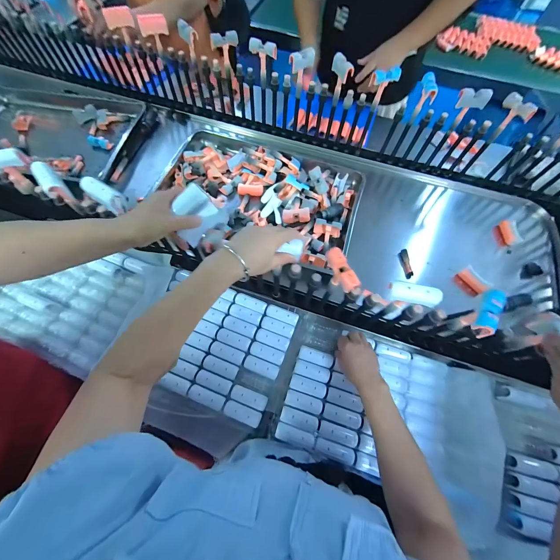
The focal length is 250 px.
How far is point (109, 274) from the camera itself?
0.59 m

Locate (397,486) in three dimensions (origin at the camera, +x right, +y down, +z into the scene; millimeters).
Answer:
(159, 279, 344)

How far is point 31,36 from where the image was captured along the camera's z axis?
2.915ft

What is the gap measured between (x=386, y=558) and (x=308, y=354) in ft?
1.14

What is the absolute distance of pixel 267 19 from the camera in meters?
1.51

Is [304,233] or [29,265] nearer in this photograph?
[29,265]

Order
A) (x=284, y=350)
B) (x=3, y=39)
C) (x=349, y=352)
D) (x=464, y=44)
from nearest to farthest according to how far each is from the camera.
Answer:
(x=349, y=352) < (x=284, y=350) < (x=3, y=39) < (x=464, y=44)

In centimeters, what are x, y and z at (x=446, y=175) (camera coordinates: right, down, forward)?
(54.9, -34.5, 84.2)

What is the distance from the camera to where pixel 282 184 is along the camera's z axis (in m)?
0.78

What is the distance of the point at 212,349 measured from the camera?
1.818ft

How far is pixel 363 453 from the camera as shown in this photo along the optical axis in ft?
1.63

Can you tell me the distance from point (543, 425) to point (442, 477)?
24.8 centimetres

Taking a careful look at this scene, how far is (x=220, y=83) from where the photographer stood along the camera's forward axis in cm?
83.4

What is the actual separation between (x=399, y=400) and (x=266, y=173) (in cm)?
71.4

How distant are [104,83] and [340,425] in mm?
1374

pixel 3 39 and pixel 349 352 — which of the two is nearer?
pixel 349 352

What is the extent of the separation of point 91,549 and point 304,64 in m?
0.94

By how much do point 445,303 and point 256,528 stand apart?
119.5 cm

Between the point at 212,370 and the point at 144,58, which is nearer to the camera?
the point at 212,370

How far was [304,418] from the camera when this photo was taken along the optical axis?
503mm

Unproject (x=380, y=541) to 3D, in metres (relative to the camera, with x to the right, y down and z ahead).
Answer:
(0.090, 0.234, 0.228)

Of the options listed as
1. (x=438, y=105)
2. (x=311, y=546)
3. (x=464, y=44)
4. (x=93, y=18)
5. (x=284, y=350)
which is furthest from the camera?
(x=464, y=44)

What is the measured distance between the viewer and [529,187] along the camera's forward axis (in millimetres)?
796
